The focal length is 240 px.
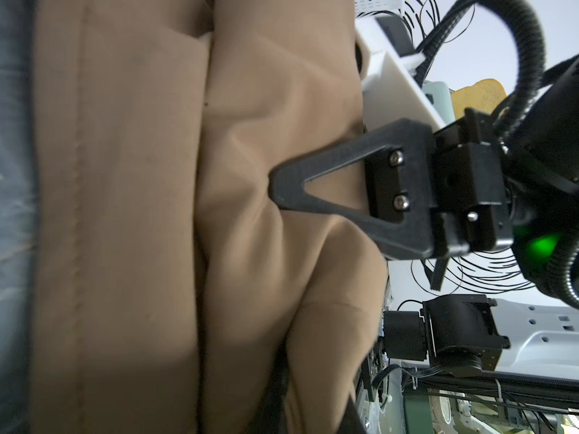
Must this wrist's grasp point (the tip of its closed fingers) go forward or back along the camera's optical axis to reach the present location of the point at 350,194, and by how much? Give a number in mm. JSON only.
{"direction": "forward", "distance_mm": 25}

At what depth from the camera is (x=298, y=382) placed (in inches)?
2.71

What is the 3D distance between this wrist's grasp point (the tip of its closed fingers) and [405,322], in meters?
0.313

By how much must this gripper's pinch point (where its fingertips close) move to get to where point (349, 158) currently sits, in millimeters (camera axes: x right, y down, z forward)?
(21, -75, 12)

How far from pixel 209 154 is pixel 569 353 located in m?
0.415

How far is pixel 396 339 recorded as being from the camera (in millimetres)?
340

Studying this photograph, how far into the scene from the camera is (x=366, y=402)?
28.7 centimetres

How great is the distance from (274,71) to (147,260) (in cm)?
7.0

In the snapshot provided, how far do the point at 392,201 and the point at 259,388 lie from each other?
0.308 ft

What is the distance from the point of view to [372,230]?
0.107 metres

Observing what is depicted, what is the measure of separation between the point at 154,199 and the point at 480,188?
13.5 centimetres

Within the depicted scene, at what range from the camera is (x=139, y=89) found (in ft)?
0.213

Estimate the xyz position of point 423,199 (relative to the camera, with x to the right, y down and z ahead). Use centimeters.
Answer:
(6.8, -0.8, 11.9)

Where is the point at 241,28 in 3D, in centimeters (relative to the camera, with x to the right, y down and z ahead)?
(-1.6, -5.9, 8.3)

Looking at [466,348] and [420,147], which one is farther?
[466,348]

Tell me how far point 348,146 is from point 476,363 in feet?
1.081

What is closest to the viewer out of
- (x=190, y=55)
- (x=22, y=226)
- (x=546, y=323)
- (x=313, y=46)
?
(x=22, y=226)

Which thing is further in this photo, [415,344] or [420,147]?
[415,344]

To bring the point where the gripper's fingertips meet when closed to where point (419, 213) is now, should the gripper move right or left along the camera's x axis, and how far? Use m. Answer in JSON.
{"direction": "right", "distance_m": 0.058}

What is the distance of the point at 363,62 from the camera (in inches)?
5.51

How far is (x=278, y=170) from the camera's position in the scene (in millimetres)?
95

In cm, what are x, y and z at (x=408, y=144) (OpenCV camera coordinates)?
(6.2, -3.5, 12.2)

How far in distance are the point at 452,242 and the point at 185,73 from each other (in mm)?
128

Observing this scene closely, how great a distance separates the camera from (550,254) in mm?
140

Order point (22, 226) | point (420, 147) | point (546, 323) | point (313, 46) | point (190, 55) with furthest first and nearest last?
1. point (546, 323)
2. point (420, 147)
3. point (313, 46)
4. point (190, 55)
5. point (22, 226)

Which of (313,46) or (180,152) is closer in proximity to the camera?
(180,152)

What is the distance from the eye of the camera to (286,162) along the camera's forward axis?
0.097 meters
